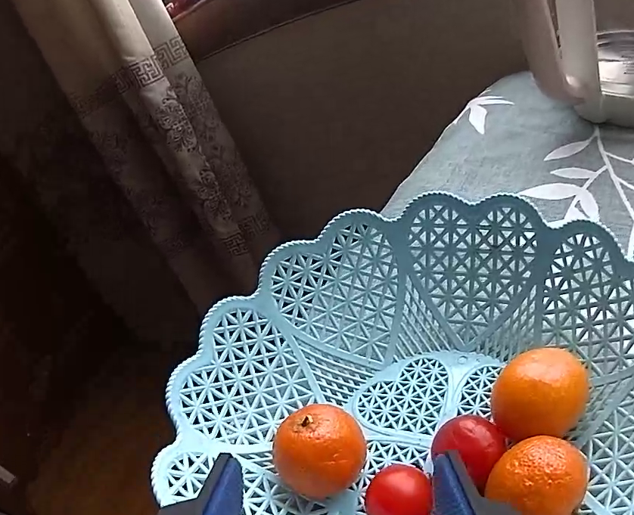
The camera is separated from pixel x=68, y=398 by 60.7 inches.
Going straight from pixel x=2, y=121 to pixel x=410, y=129 covers 45.2 inches.
From the viewpoint of this photo, pixel x=190, y=482 is 6.5 inches away.
Ranking pixel x=287, y=110 and pixel x=2, y=121 by depth, the farther comes out as pixel x=2, y=121.
Comparing pixel x=137, y=248 with pixel x=185, y=150, the nearer to the camera is pixel x=185, y=150.
Pixel x=410, y=129 lies at roughly 28.8 inches from the camera.
